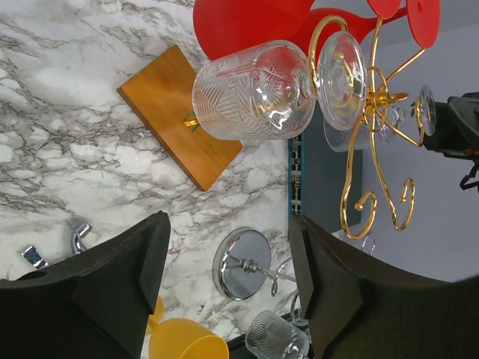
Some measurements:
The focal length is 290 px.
the yellow cup near column 178, row 338 distance from fingertips: 266 mm.
